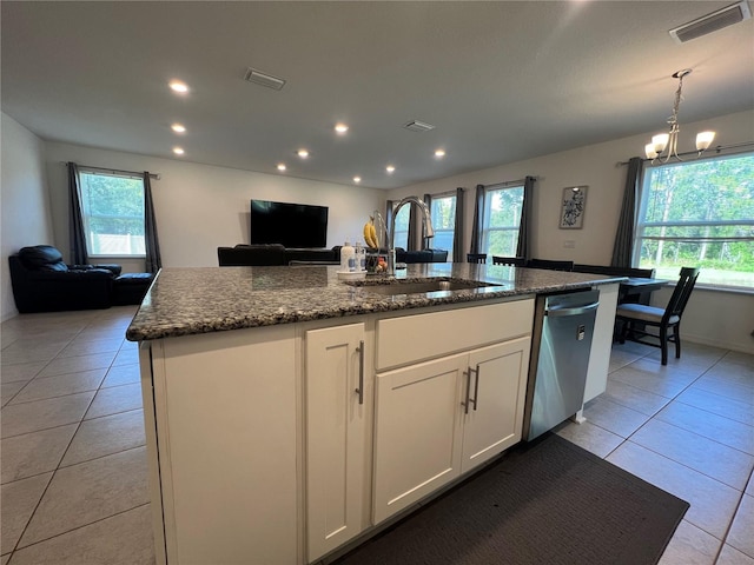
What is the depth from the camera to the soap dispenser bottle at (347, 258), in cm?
153.8
